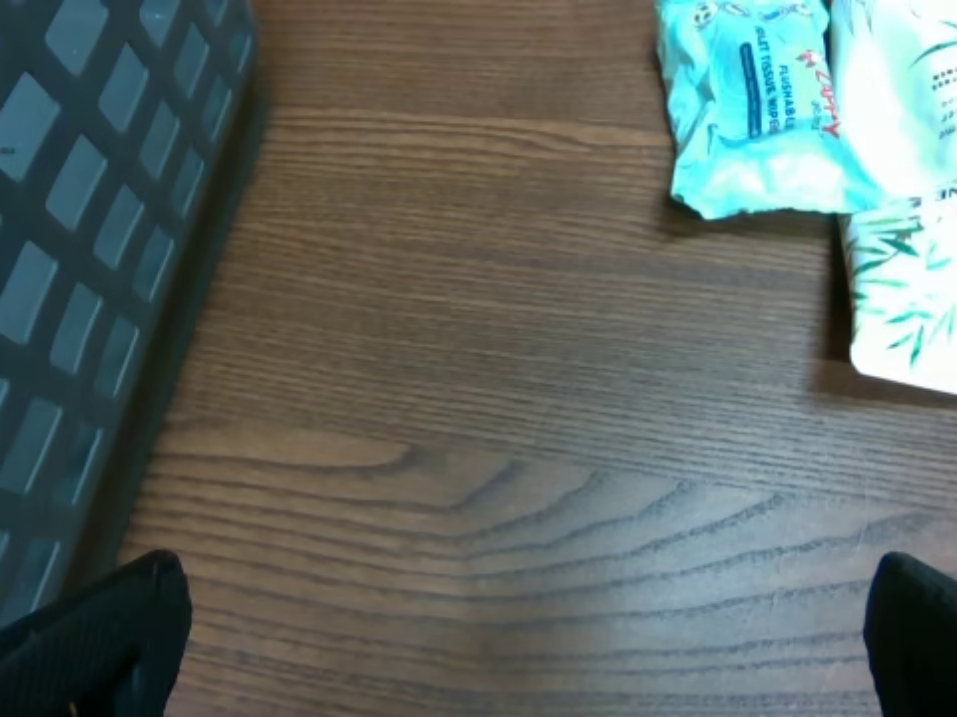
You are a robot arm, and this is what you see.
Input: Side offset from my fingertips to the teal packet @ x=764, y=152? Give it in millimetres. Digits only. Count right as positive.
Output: +94
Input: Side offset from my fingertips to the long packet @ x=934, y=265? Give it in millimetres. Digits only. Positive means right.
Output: +145
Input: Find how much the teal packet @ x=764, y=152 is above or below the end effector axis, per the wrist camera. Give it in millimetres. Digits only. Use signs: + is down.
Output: -36
